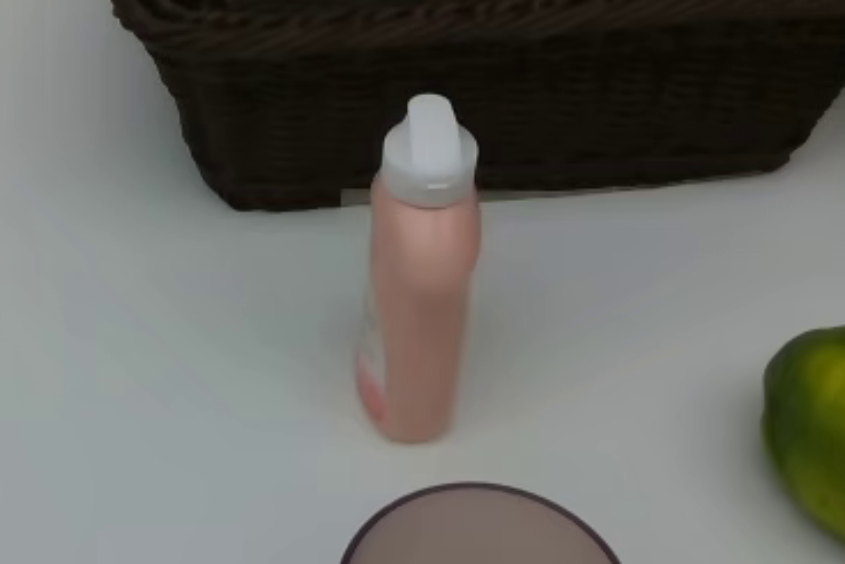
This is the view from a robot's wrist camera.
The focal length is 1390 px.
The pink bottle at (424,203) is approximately 3 cm in width.
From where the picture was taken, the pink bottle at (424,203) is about 41 cm away.
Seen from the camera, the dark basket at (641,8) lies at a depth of 47 cm.
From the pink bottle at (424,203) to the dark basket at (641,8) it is 12 cm.
